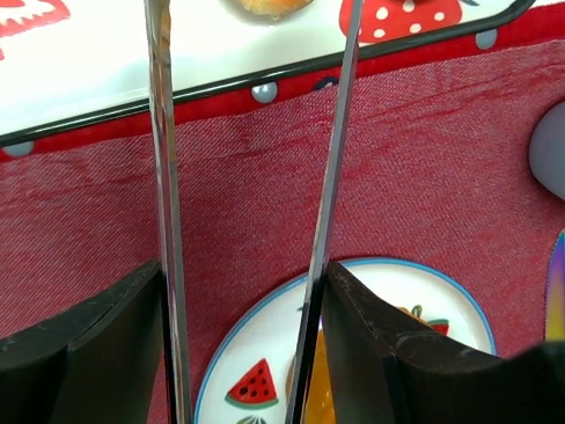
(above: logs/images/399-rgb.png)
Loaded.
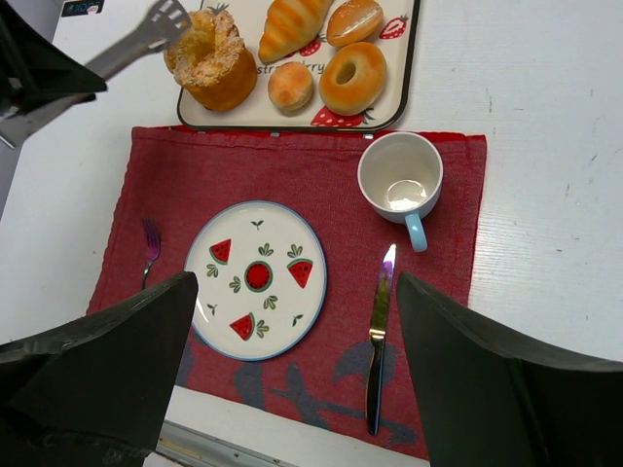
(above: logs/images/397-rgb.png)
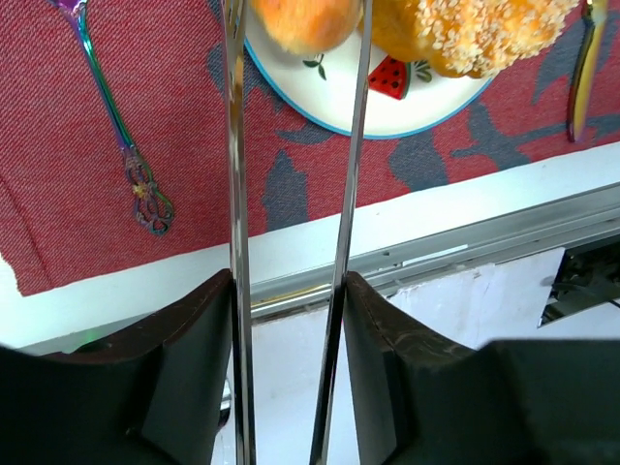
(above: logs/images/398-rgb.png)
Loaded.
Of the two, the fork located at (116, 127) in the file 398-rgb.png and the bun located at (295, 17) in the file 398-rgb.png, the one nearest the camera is the bun.
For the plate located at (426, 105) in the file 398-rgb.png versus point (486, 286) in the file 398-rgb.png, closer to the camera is the plate located at (426, 105) in the file 398-rgb.png.
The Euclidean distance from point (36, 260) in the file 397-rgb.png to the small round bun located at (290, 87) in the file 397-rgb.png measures 535 mm.
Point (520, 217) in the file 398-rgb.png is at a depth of 375 mm.
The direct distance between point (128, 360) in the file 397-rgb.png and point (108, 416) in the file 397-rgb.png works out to 13 mm.
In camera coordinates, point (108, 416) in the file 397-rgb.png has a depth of 84 mm.
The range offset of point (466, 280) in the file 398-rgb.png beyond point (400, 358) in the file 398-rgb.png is 324 mm.
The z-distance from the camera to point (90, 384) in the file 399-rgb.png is 83 mm.
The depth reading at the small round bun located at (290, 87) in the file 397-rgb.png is 511 mm.
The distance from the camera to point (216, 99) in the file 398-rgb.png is 237 mm.
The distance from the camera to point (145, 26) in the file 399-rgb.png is 221 mm.
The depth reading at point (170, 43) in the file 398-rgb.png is 215 mm.
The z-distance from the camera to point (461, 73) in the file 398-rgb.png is 193 mm.
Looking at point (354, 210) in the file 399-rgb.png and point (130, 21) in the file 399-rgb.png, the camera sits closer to point (130, 21) in the file 399-rgb.png.
